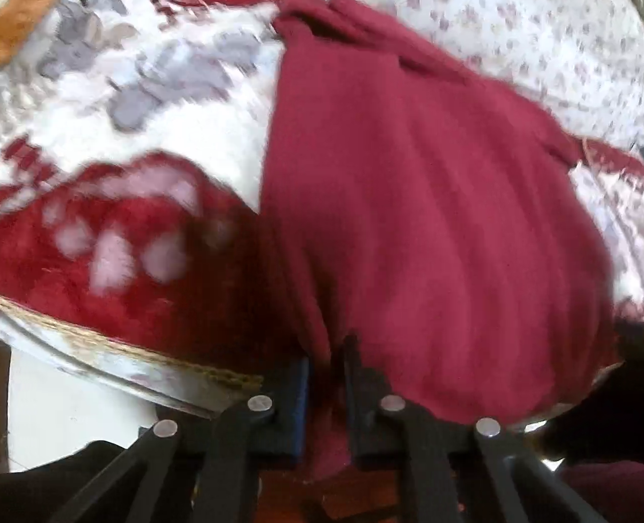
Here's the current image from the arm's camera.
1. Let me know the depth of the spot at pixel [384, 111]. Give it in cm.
18 cm
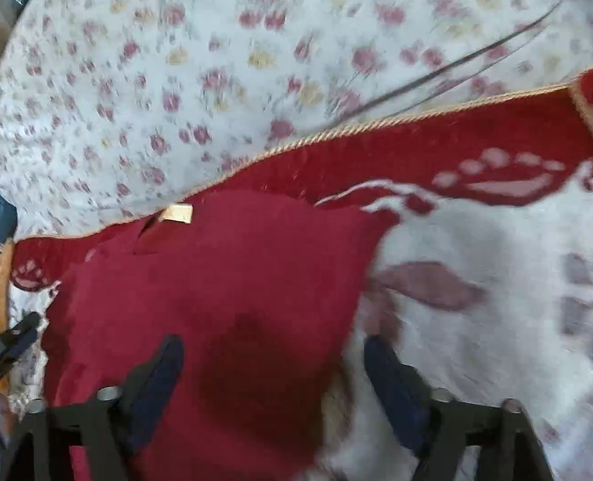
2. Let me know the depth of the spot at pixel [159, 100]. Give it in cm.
28 cm
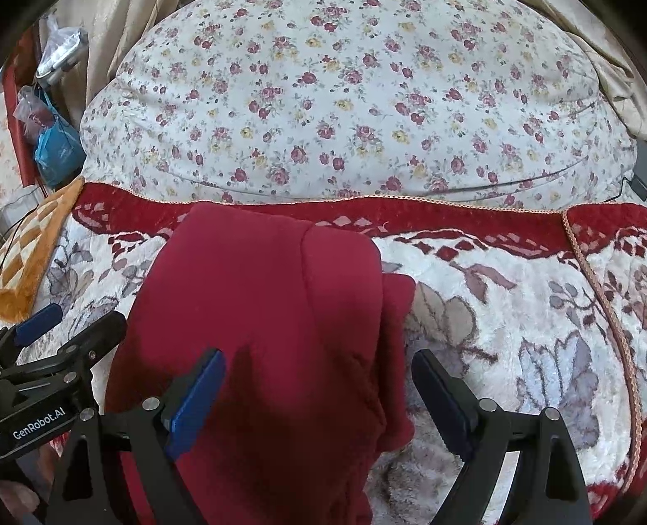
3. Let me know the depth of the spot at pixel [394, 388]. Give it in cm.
12 cm
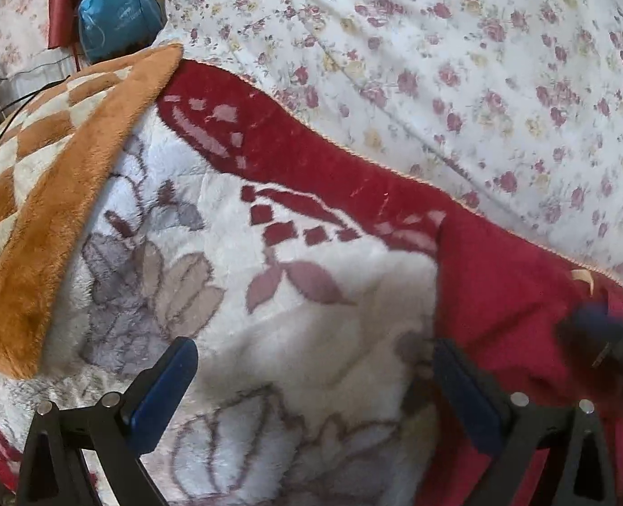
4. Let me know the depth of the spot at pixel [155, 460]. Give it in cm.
11 cm
